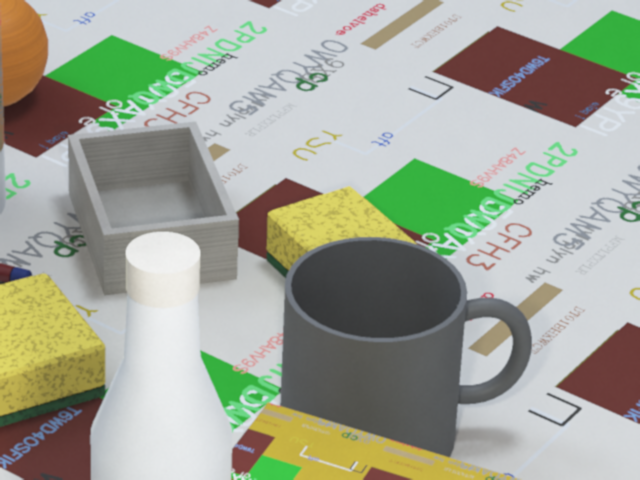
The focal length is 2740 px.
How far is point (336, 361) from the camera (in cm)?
131.4
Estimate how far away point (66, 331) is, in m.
1.398
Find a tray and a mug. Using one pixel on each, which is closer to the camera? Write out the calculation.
Tray: pixel (150, 197), depth ≈ 155.8 cm
Mug: pixel (387, 371), depth ≈ 131.3 cm
Comparison: 131.3 < 155.8
Closer: mug
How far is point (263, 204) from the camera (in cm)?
156.2
